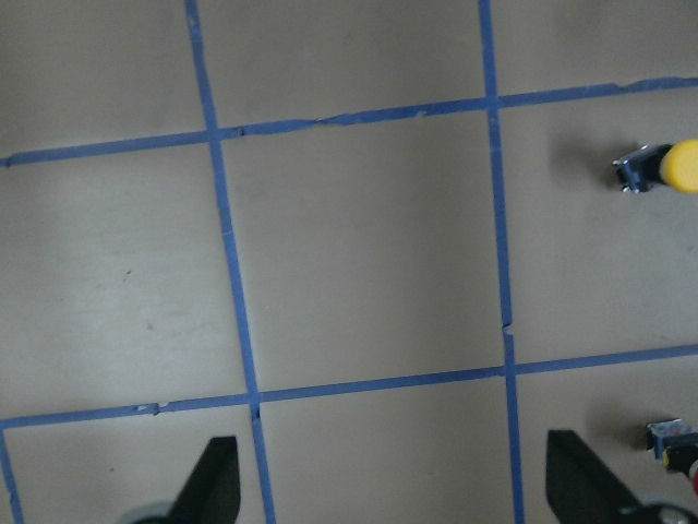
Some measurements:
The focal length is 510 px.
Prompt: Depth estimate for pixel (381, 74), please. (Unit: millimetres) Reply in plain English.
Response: It's about 423 mm away.

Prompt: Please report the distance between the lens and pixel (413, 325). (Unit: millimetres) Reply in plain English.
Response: I'd say 460 mm.

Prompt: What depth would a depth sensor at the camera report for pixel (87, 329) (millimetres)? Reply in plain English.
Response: The camera is 460 mm from pixel (87, 329).

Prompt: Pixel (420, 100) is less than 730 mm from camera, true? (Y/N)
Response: Y.

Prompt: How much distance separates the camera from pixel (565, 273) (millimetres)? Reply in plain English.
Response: Looks like 452 mm.

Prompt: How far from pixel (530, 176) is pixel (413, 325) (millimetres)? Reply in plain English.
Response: Looks like 166 mm.

